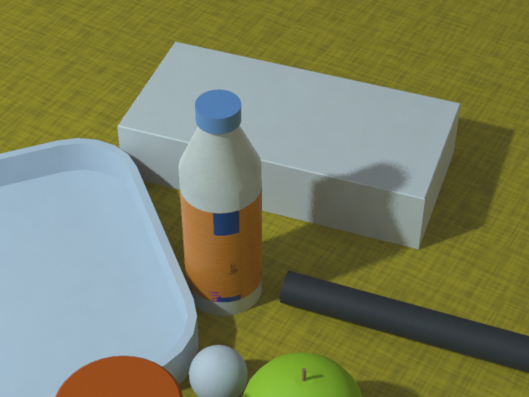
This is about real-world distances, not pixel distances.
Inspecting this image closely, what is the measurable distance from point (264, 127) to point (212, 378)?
234mm

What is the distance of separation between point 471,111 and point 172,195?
0.908 ft

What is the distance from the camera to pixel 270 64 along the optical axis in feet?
3.275

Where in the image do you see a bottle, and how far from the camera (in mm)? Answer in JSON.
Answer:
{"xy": [221, 208], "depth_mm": 795}

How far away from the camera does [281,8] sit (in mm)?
1151

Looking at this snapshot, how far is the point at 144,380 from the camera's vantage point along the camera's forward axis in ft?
2.233

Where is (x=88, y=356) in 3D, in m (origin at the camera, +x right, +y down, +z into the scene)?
(-0.125, 0.111, 0.839)

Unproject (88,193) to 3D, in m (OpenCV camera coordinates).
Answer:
(-0.142, -0.004, 0.959)

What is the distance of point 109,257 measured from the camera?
35.76 inches

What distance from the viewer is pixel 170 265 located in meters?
0.863

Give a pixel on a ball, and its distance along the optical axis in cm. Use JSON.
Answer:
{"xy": [218, 372], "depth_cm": 78.7}

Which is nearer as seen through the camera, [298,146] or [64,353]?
[64,353]

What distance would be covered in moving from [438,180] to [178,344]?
260 mm

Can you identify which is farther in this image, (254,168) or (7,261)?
(7,261)

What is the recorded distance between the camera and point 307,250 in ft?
3.012

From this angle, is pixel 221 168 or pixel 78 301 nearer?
pixel 221 168

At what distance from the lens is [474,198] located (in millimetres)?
959

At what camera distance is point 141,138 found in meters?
0.941

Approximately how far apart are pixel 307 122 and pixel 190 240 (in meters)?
0.168
